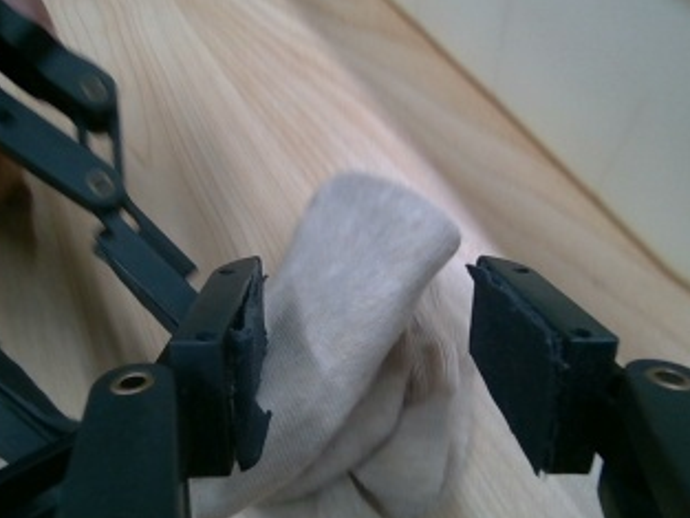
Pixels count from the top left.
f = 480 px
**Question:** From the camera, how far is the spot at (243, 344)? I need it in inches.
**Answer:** Looks like 3 inches.

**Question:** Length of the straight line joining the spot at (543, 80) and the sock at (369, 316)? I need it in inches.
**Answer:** Approximately 4 inches.

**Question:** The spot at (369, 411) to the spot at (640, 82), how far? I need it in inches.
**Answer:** Close to 4 inches.

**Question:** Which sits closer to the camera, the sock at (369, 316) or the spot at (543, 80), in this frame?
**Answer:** Going with the sock at (369, 316).

